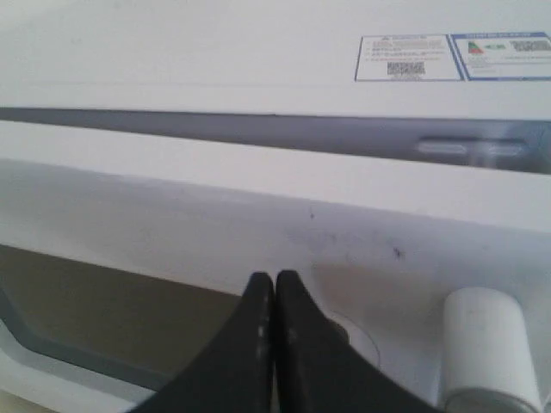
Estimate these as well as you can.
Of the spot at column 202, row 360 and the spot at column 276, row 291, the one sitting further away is the spot at column 276, row 291.
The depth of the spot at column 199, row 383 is seven centimetres.
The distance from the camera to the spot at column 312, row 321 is nine centimetres.
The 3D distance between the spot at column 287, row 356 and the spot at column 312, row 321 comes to one centimetre.
